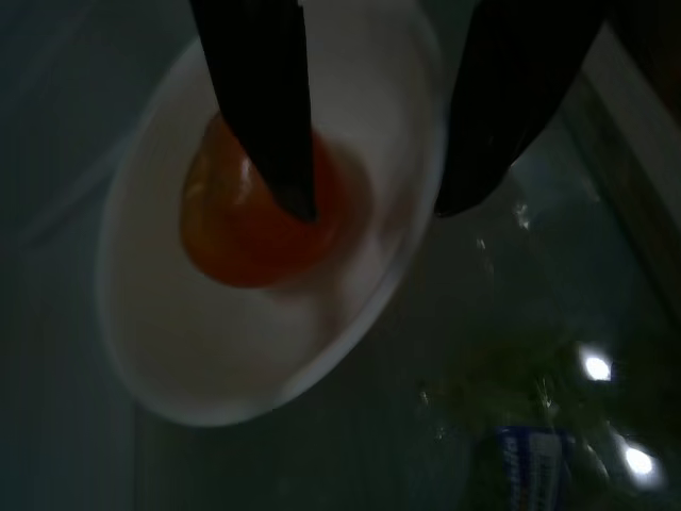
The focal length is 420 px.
**Say which is nearer to the lens: the spot at pixel (299, 182) or the spot at pixel (119, 309).**
The spot at pixel (299, 182)

**What's the 3D distance the spot at pixel (299, 182) to the spot at pixel (254, 325)? Round it.**
0.09 metres

**how far apart the spot at pixel (267, 320) and the spot at pixel (119, 309)
Round it.**
0.06 metres

**what is distance of the spot at pixel (126, 207) to the camera
Round it.**
0.19 metres

**What is the depth value of the spot at pixel (267, 320)? Round it.**
0.17 metres

**So how far away from us is the spot at pixel (254, 325) in this picture? Round it.**
0.17 metres

**What's the as-the-crow-flies distance from the spot at pixel (126, 207) to the spot at pixel (121, 323)? Round it.**
0.05 metres

